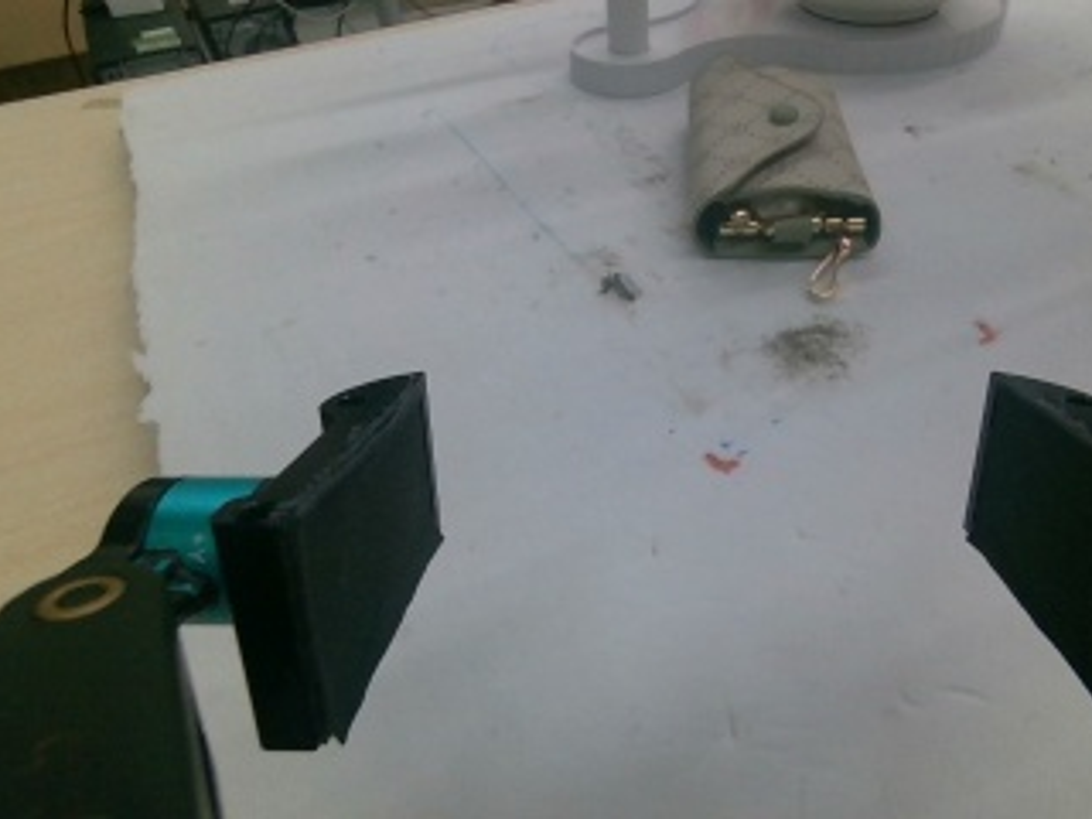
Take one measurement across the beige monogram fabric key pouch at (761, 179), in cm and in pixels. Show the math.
Real size: about 5.9 cm
Edges: (691, 179), (865, 179)
Apparent size = 865 - 691 = 174 px
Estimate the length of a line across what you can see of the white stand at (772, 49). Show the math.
Real size: about 21.0 cm
Edges: (571, 49), (984, 49)
Apparent size = 984 - 571 = 413 px
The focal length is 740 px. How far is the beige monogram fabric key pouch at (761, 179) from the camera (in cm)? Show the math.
Depth = focal length * real size / apparent size = 740 * 5.9 / 174 = 25.1 cm
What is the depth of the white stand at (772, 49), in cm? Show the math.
Depth = focal length * real size / apparent size = 740 * 21.0 / 413 = 37.6 cm
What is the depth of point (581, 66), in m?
0.35
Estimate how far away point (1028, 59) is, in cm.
37.7
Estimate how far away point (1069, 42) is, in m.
0.39
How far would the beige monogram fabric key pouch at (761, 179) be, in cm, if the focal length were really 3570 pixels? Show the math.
Depth = focal length * real size / apparent size = 3570 * 5.9 / 174 = 121.1 cm
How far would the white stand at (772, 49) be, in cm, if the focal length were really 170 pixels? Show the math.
Depth = focal length * real size / apparent size = 170 * 21.0 / 413 = 8.6 cm
